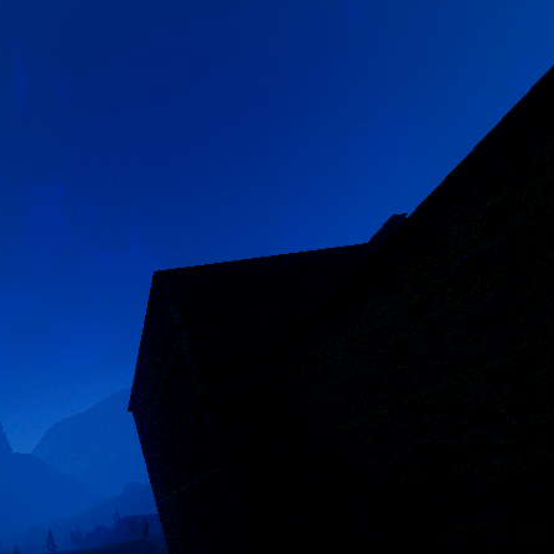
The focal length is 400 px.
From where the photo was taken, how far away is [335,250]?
52.3 feet

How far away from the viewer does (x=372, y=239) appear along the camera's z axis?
818 inches

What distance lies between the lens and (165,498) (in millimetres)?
18864

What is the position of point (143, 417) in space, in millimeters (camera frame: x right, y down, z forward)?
(-7474, 7921, 20906)

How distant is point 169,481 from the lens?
1721cm

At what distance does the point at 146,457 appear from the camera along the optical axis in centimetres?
2239

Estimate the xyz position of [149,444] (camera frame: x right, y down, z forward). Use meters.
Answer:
(-7.10, 9.41, 20.68)

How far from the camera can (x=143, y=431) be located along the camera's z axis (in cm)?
2182

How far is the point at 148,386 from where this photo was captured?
17.9 metres

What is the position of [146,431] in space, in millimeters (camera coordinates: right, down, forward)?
(-7186, 8656, 20596)

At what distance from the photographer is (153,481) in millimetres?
21309

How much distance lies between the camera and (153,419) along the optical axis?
1831 centimetres
